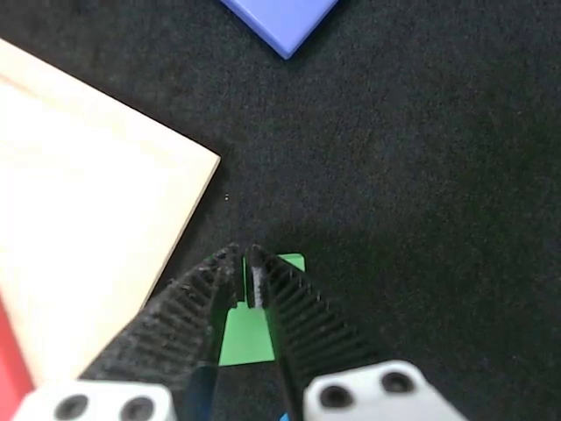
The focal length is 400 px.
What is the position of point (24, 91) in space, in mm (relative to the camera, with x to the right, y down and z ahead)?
(-83, -38, 133)

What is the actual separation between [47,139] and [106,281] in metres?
0.05

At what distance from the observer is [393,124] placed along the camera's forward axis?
0.14 m

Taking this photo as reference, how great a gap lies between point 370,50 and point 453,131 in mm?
43

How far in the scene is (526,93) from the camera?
14.9 cm

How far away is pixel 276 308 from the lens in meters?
0.10

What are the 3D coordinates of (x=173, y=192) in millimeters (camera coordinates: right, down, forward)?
(-36, -4, 139)

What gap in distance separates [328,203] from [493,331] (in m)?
0.08

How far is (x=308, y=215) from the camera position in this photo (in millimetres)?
145

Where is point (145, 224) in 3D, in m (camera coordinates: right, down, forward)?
(-0.045, 0.007, 0.139)

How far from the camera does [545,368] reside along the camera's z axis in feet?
0.51

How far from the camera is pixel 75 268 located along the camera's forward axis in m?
0.14

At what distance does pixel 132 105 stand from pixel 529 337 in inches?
6.74

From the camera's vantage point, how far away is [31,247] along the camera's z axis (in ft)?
0.44

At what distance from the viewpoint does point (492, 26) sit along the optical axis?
146mm

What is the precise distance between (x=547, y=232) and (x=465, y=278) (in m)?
0.04

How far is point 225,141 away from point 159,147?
0.02m

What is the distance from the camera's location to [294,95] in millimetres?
142
